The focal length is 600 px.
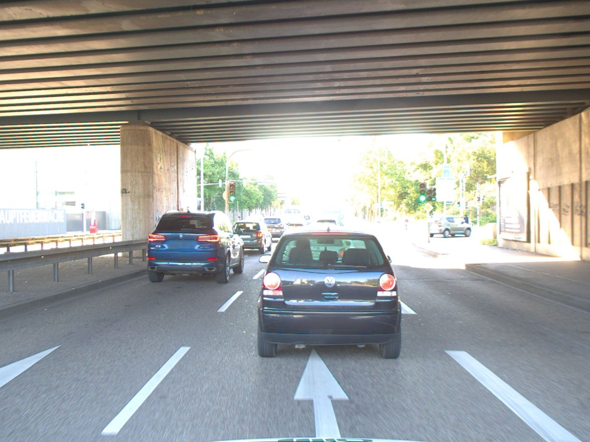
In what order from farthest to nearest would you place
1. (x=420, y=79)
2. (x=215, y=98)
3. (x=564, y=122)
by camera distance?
(x=564, y=122) → (x=215, y=98) → (x=420, y=79)

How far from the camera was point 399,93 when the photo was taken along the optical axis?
18.4m

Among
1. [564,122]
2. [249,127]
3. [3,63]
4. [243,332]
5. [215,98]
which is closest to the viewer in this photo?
[243,332]

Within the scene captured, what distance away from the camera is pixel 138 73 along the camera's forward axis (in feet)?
51.8

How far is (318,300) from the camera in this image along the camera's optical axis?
605 centimetres

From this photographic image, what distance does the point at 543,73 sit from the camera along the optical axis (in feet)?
52.2

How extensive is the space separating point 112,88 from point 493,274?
11.9 metres

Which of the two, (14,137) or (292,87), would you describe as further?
(14,137)

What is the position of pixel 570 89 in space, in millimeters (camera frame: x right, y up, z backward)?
(9257, 4204, -19990)

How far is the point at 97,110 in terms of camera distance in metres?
20.6

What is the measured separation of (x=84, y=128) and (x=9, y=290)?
13801 millimetres

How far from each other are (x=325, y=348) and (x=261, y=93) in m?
13.2

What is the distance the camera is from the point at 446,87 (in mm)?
17706

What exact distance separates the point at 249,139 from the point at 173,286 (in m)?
16.3

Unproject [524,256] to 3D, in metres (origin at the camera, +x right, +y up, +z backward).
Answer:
(8.09, -1.22, -21.05)

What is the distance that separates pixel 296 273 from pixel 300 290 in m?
0.23

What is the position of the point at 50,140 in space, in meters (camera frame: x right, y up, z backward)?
(-11.64, 3.66, -28.34)

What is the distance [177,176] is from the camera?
26.5 meters

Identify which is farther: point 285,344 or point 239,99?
point 239,99

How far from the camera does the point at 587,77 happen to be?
16.4 m

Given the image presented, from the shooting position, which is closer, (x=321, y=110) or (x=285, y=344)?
(x=285, y=344)

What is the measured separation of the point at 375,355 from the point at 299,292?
1.17 meters

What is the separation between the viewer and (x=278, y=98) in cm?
1902
